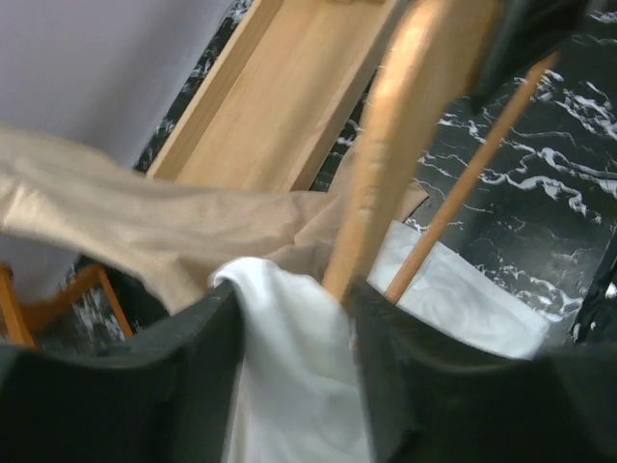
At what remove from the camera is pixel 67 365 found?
0.107 feet

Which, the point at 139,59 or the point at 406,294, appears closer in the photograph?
the point at 406,294

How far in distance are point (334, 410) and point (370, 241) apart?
6.1 cm

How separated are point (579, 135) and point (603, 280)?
18.7 cm

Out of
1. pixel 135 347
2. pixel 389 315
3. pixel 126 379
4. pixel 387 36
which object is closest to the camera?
pixel 126 379

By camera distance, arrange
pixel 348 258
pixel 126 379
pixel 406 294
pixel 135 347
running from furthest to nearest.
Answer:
pixel 406 294, pixel 348 258, pixel 135 347, pixel 126 379

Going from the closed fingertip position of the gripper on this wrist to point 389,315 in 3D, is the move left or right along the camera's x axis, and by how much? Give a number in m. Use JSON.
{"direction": "right", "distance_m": 0.025}

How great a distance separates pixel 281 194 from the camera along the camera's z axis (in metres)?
0.463

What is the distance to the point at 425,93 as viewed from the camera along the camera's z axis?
131 mm

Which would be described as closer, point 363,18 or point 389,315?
point 389,315

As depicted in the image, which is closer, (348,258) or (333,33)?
(348,258)

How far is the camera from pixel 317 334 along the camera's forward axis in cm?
12.0

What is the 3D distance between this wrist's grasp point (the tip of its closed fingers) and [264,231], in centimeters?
23.1

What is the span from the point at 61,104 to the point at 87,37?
4.17 inches

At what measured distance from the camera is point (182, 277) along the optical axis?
0.172 meters

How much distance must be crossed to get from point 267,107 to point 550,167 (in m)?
0.423

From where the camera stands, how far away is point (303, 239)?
362mm

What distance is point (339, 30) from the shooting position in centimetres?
62.7

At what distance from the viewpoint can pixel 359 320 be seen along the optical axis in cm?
9.4

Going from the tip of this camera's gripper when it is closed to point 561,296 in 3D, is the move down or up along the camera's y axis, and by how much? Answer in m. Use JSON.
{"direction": "down", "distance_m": 0.055}

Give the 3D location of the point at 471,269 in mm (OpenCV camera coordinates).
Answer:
(214, 45, 472)

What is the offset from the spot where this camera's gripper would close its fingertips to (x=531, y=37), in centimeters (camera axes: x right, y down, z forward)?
(10.7, -10.9, 2.1)

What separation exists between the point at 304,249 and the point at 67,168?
0.228 m

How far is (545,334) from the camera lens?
434mm

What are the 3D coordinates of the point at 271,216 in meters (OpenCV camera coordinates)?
(-0.033, -0.019, 0.412)

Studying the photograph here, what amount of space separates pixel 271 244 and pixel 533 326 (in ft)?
1.064

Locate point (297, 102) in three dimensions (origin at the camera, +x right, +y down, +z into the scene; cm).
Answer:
(-0.7, -21.3, 61.3)
